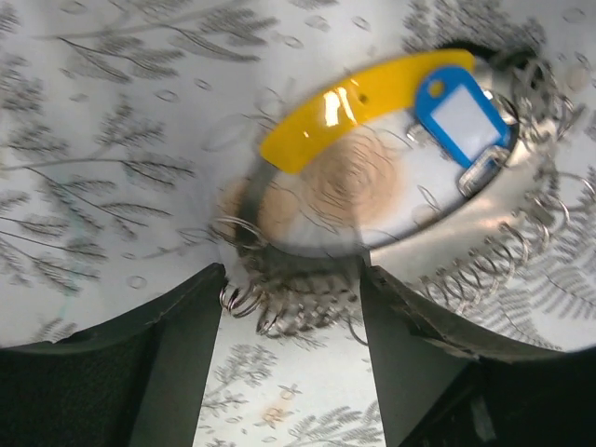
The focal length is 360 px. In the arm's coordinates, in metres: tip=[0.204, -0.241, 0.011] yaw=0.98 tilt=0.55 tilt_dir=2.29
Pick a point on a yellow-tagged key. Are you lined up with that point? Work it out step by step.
Yellow-tagged key: pixel (384, 88)
Where the gripper would land: (289, 268)
Error right in the image ≈ 0.035 m
Error up in the image ≈ 0.072 m
Image right, in the arm's axes = (cos(yaw), sin(yaw)) = (cos(0.98), sin(0.98)) = (0.557, 0.830)
Image up, in the arm's axes = (-sin(yaw), cos(yaw)) = (-0.830, 0.557)
Move = error right × image right + error up × image up = 0.035 × (0.557, 0.830) + 0.072 × (-0.830, 0.557) = (-0.040, 0.069) m
Target = tip + move = (0.204, -0.241) + (-0.040, 0.069) = (0.164, -0.172) m
Distance to move = √((-0.040)² + 0.069²) = 0.080 m
Lined up (within 0.02 m)? 0.080 ≥ 0.02, so no
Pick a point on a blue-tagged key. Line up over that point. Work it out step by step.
Blue-tagged key: pixel (452, 106)
Where the gripper would land: (289, 268)
Error right in the image ≈ 0.061 m
Error up in the image ≈ 0.066 m
Image right, in the arm's axes = (cos(yaw), sin(yaw)) = (cos(0.98), sin(0.98)) = (0.557, 0.830)
Image up, in the arm's axes = (-sin(yaw), cos(yaw)) = (-0.830, 0.557)
Move = error right × image right + error up × image up = 0.061 × (0.557, 0.830) + 0.066 × (-0.830, 0.557) = (-0.021, 0.087) m
Target = tip + move = (0.204, -0.241) + (-0.021, 0.087) = (0.183, -0.154) m
Distance to move = √((-0.021)² + 0.087²) = 0.089 m
Lined up before the move (within 0.02 m)? 0.089 ≥ 0.02, so no
